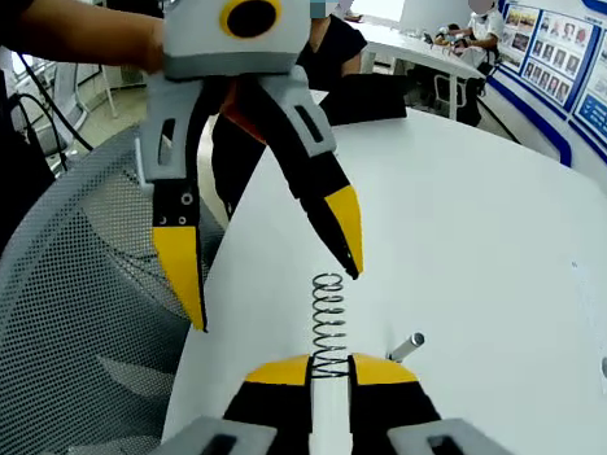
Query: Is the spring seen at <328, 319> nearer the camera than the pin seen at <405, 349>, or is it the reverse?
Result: The pin.
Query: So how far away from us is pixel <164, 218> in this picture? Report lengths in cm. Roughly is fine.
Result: Approx. 11 cm.
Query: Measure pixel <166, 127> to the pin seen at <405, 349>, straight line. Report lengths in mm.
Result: Approx. 229 mm.
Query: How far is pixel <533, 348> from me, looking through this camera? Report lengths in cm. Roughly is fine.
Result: Approx. 22 cm.
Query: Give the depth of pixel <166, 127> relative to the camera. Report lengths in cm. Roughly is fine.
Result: Approx. 12 cm.
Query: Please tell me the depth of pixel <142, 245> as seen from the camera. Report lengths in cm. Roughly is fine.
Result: Approx. 24 cm.
